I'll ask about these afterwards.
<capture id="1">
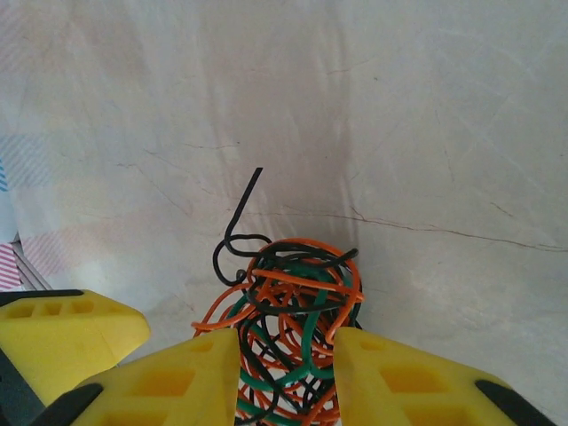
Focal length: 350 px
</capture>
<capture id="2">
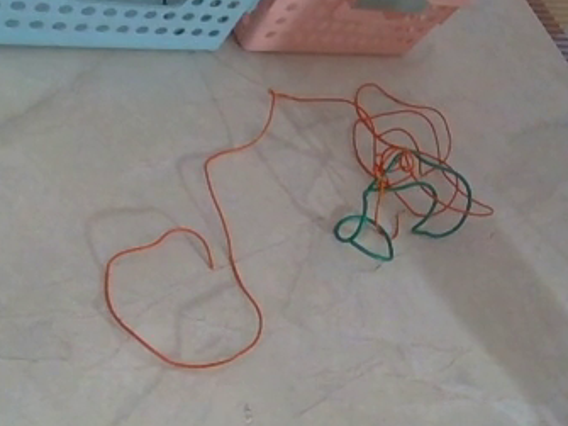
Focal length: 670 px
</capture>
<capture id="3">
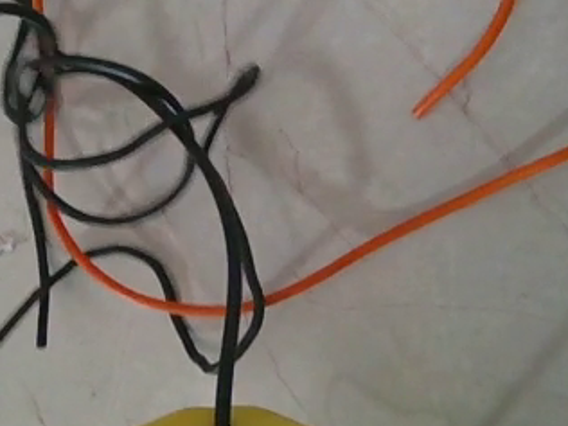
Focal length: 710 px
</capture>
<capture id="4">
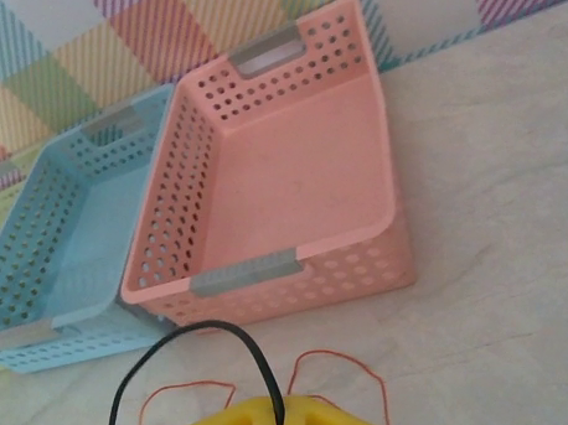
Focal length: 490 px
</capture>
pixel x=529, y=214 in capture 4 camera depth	13.3 inches
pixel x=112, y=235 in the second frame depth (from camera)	15.2 inches
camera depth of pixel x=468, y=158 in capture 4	15.6 inches
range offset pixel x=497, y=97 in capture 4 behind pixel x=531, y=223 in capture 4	3.5 inches
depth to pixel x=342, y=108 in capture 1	4.9 inches
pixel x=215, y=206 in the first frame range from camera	7.3 inches
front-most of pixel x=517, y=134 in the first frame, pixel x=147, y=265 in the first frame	Pixel x=517, y=134 in the first frame
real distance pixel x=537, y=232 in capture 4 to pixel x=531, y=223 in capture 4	0.3 inches
